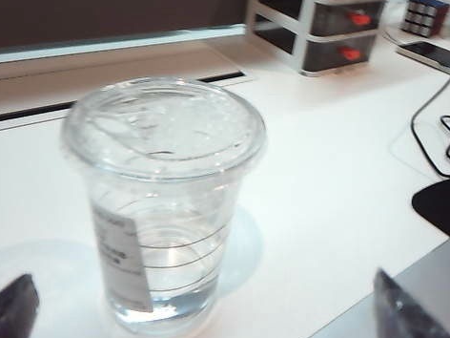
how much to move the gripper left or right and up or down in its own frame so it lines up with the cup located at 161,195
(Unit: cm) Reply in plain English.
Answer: It's 2.7cm left and 3.8cm down.
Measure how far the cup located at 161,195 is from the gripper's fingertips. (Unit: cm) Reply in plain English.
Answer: It measures 9.0cm.
